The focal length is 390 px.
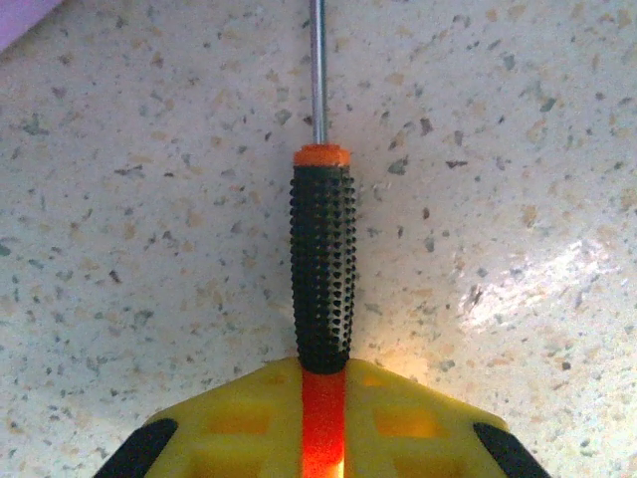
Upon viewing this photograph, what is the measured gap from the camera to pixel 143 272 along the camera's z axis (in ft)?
0.30

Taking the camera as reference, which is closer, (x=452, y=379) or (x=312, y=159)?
(x=312, y=159)

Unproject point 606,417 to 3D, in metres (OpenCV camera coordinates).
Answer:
(0.069, 0.043, 0.091)

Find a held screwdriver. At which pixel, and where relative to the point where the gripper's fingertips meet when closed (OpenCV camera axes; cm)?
(320,269), offset (-0.1, -2.8, -1.9)

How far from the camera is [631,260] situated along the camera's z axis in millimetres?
82

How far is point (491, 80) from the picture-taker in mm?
77

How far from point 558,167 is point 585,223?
1.4cm

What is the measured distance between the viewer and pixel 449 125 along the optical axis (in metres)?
0.08

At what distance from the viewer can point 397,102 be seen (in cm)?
7.9

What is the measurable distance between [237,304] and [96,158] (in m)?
0.05

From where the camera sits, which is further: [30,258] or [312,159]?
[30,258]

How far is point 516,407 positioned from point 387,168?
0.07 m

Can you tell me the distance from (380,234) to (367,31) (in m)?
0.04

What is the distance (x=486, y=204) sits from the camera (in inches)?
3.24

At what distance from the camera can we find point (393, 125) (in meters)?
0.08

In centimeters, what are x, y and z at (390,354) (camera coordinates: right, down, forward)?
(1.7, 2.7, 9.2)

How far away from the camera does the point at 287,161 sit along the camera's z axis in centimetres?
8.4
